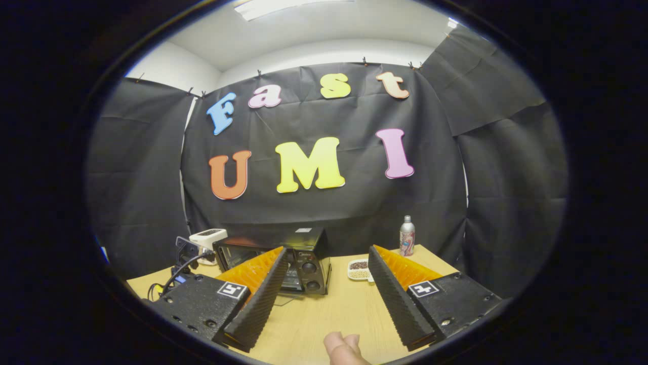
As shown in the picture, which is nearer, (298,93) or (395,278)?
(395,278)

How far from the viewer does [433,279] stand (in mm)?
62

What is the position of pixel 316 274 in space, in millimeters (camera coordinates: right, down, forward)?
(-19, 243, 344)

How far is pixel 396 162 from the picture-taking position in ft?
2.480

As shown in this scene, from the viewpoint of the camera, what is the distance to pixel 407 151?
756mm

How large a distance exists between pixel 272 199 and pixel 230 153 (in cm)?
40.3

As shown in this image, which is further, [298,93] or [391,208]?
[298,93]

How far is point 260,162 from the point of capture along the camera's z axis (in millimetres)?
801

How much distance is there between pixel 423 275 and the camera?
0.075 meters

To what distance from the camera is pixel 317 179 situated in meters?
0.785

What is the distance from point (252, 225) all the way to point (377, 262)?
764 millimetres

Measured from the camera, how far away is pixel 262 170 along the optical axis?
79.5cm

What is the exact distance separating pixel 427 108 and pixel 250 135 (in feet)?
3.617

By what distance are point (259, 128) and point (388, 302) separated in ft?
3.223

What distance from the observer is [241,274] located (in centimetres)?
8.3

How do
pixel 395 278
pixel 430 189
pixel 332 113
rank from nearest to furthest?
pixel 395 278 → pixel 430 189 → pixel 332 113

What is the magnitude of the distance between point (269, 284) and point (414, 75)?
1.448 meters

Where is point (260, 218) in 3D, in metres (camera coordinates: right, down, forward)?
(-0.316, 0.182, 0.751)

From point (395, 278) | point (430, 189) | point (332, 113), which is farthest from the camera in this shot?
point (332, 113)

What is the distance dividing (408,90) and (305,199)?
1.023 m

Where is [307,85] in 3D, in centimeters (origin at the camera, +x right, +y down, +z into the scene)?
(-11.4, -73.7, 86.6)

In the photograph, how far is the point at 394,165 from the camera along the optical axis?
756 millimetres

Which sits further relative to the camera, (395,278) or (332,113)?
(332,113)
